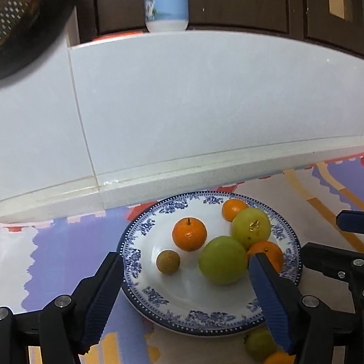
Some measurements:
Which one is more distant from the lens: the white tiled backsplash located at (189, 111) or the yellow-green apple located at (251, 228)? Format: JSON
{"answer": "white tiled backsplash"}

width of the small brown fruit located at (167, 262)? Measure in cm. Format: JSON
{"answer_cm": 2.7}

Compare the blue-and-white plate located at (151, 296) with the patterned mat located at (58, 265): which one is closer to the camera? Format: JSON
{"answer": "blue-and-white plate"}

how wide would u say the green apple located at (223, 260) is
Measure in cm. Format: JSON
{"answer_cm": 4.8}

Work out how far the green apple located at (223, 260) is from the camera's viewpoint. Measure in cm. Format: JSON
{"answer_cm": 21.3}

